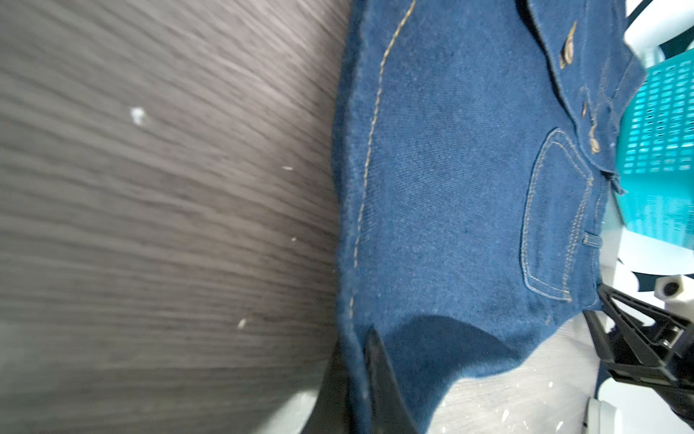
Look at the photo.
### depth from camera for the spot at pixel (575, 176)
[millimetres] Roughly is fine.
215

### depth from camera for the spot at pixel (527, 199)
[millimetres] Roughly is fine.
161

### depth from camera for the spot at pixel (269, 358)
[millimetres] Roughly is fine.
79

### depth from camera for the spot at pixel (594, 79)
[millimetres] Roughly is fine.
233

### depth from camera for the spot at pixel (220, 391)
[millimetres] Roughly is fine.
71

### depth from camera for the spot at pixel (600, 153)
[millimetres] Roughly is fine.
266

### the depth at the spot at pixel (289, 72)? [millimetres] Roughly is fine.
72

